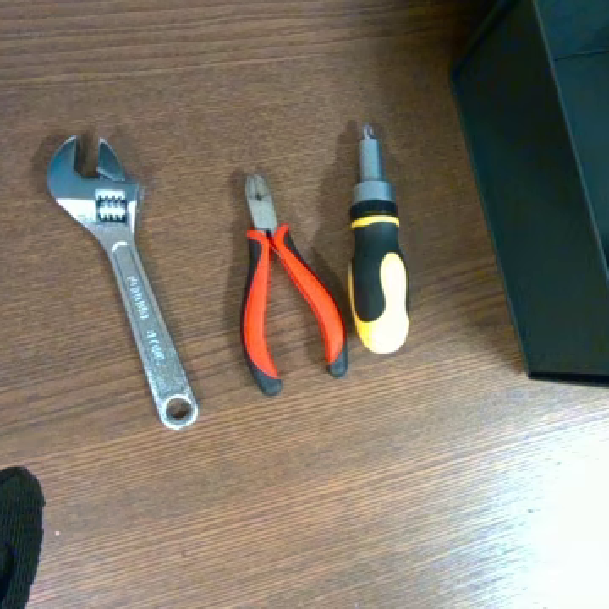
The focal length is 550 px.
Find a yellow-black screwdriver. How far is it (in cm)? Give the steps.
Position in the image: (378, 271)
Opposite edges: (378, 146), (378, 352)
Apparent size = 352 - 146 = 206 px
Real size: about 10.9 cm
Distance = focal length * real size / apparent size = 550 * 10.9 / 206 = 29.1 cm
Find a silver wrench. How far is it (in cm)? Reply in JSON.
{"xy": [98, 200], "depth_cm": 26.1}
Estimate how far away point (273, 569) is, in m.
0.28
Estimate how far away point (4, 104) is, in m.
0.27
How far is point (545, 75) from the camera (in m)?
0.24
